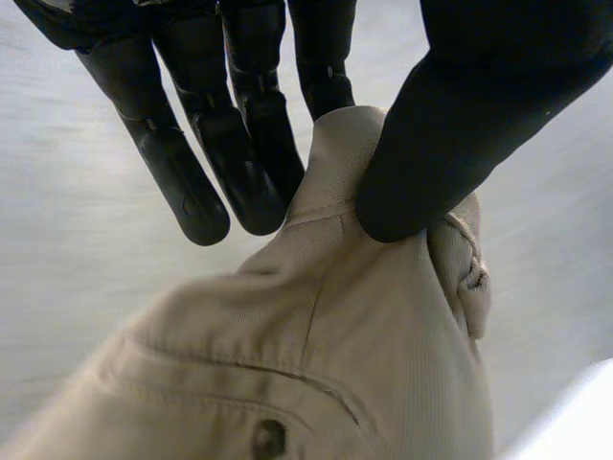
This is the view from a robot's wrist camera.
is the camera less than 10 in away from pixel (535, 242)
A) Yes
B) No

B

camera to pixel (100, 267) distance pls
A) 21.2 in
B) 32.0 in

A

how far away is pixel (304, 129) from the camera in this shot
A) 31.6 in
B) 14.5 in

A

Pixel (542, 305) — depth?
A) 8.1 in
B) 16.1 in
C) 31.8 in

C

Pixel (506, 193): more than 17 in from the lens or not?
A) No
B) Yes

B

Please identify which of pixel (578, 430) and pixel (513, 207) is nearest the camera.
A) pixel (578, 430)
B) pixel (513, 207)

A

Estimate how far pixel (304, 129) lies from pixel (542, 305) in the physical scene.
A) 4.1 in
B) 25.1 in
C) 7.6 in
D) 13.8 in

B

